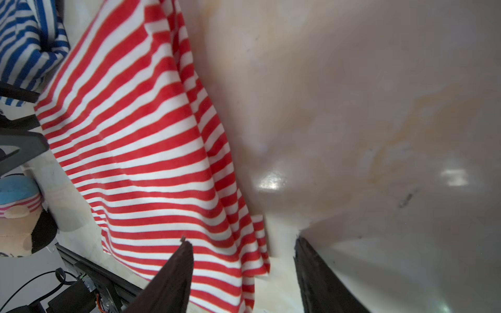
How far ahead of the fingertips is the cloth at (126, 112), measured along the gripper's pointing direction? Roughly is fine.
around 0.04 m
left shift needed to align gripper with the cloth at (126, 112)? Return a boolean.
true
